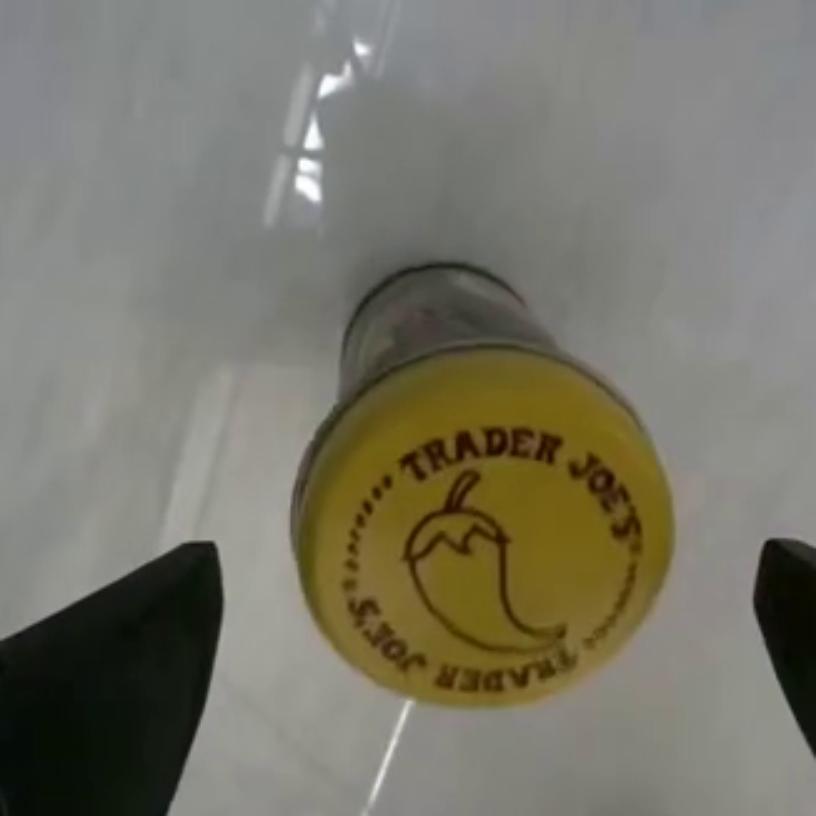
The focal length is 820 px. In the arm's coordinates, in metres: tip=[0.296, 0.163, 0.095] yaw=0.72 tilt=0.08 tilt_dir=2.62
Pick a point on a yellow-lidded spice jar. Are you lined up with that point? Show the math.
Yellow-lidded spice jar: at (481, 556)
Where the gripper would land: (510, 586)
Offset right in the image ≈ -0.004 m
Offset up in the image ≈ 0.009 m
Image right, in the arm's axes = (cos(yaw), sin(yaw)) = (cos(0.72), sin(0.72)) = (0.752, 0.659)
Image up, in the arm's axes = (-sin(yaw), cos(yaw)) = (-0.659, 0.752)
Move = offset right × image right + offset up × image up = -0.004 × (0.752, 0.659) + 0.009 × (-0.659, 0.752) = (-0.009, 0.004) m
Goal = tip + move = (0.296, 0.163) + (-0.009, 0.004) = (0.287, 0.167) m
Length of the move = √((-0.009)² + 0.004²) = 0.010 m
Lined up (within 0.02 m)? 0.010 < 0.02, so yes
